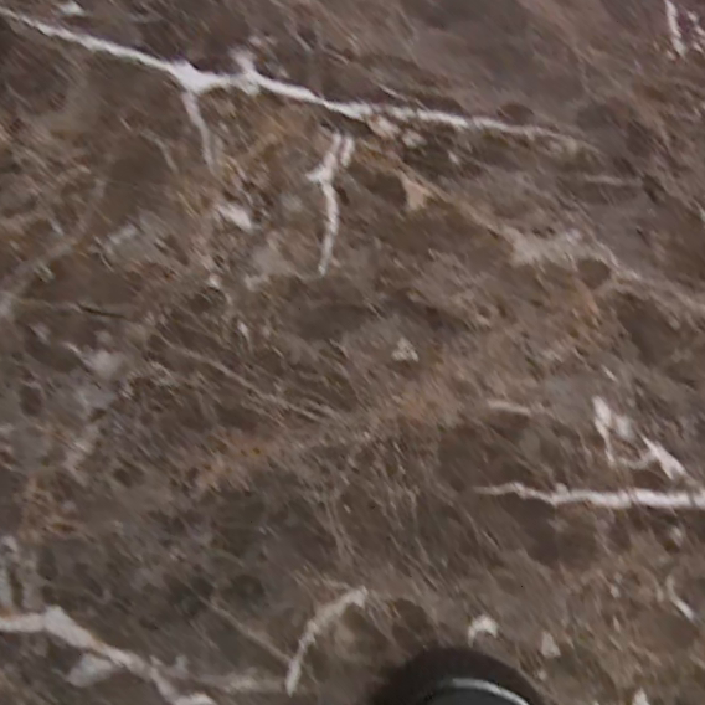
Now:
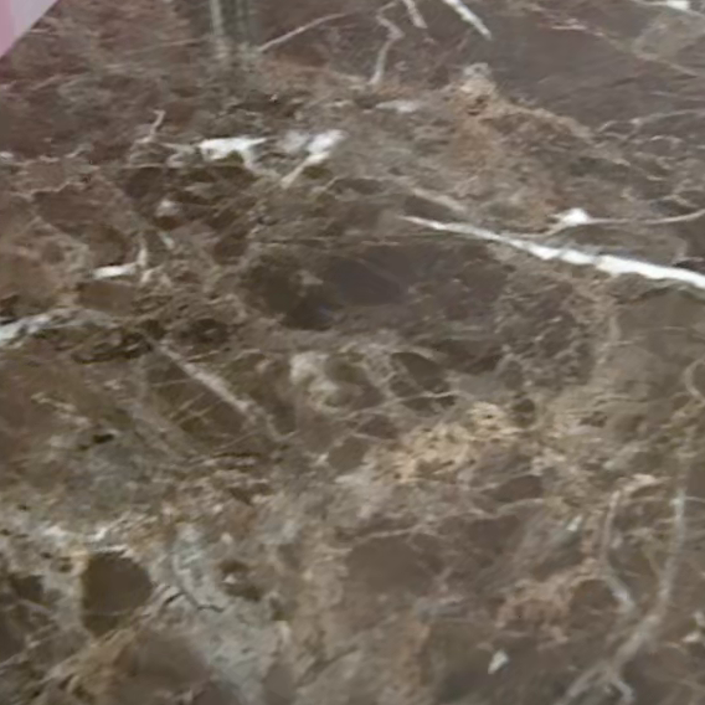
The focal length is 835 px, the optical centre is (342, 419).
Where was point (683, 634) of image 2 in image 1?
[87, 247]
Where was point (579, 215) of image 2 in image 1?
[74, 7]
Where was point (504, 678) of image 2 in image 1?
out of view
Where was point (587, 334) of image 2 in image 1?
[64, 83]
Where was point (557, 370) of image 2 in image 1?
[41, 103]
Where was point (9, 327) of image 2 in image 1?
out of view
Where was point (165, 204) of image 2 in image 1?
out of view
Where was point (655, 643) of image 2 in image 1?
[71, 251]
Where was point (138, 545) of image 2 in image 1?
out of view
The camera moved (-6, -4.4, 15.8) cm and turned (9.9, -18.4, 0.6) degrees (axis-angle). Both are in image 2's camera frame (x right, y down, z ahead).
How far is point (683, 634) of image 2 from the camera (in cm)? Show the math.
In image 1: (87, 247)
Lens distortion: small, but non-square pixels can throw off triangulation
Depth ≈ 16.7 cm
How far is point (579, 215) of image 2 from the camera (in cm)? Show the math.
In image 1: (74, 7)
Lens distortion: small, but non-square pixels can throw off triangulation
Depth ≈ 23.4 cm
